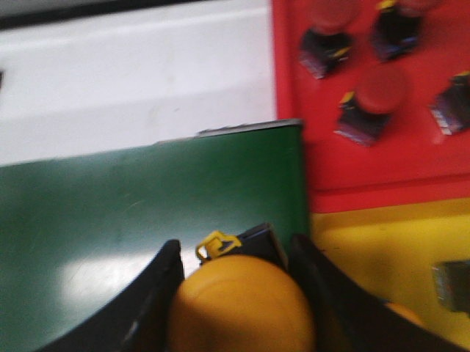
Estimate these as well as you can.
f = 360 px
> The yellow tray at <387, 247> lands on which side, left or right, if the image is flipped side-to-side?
left
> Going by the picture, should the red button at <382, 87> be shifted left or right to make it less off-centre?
left
